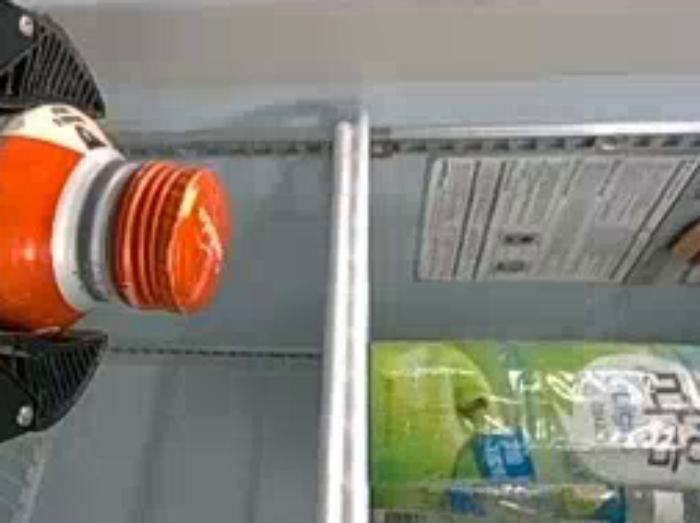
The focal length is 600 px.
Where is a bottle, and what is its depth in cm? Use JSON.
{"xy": [665, 416], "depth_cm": 20.6}
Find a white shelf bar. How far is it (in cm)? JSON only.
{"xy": [344, 496], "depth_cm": 18.3}
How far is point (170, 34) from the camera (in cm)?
27.9
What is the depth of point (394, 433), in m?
0.217
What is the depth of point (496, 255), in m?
0.403
